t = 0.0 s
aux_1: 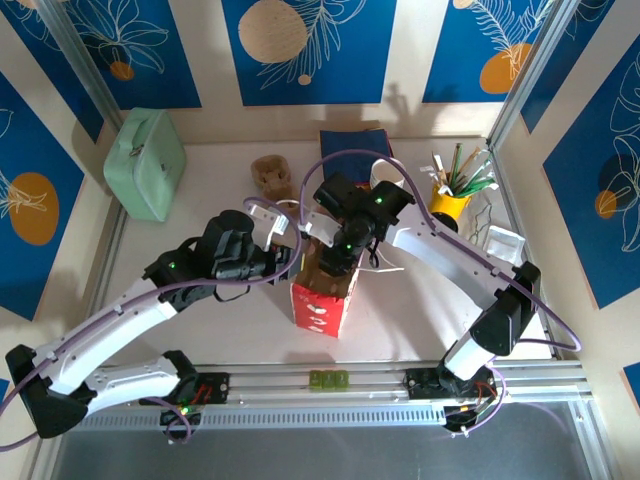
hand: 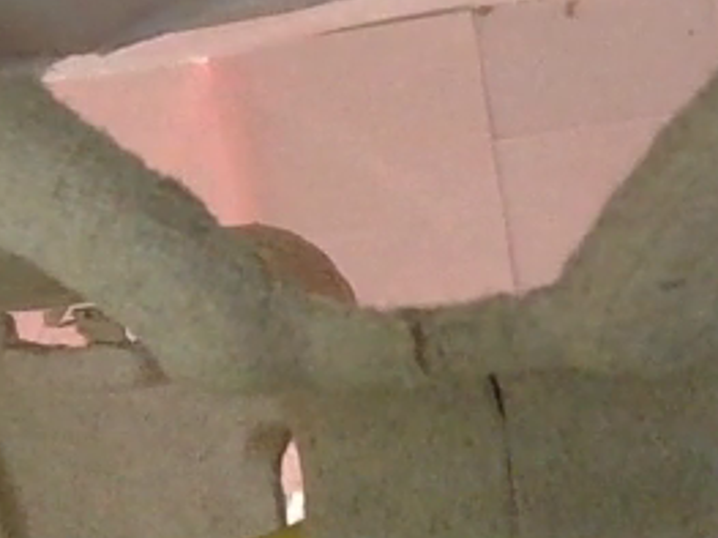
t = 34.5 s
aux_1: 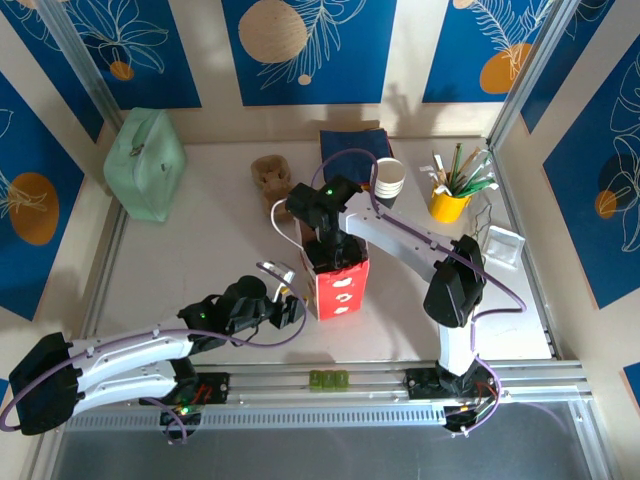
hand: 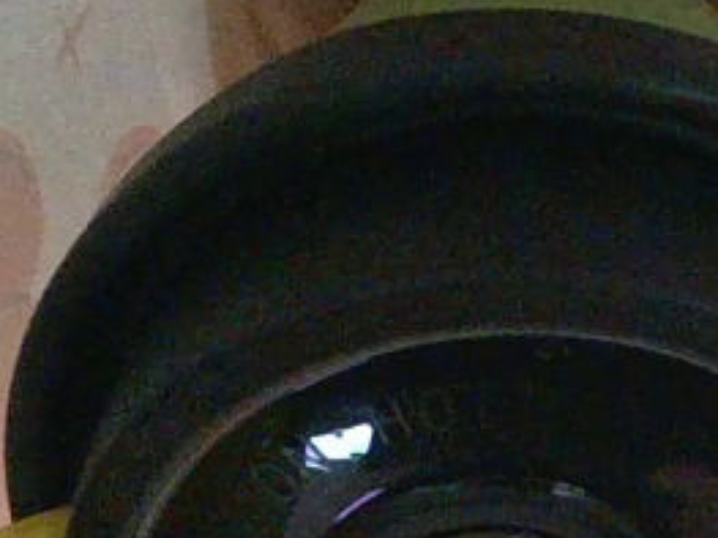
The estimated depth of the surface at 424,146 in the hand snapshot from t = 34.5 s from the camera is 0.08 metres.
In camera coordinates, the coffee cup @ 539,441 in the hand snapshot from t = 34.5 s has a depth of 0.07 metres.
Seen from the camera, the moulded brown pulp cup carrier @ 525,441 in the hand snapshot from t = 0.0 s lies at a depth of 0.06 metres.
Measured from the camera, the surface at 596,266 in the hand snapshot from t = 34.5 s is 0.06 metres away.
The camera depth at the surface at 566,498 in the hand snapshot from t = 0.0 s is 0.06 metres.
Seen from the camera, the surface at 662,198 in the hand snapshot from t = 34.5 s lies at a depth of 0.07 metres.
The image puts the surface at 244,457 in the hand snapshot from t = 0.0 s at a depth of 0.11 metres.
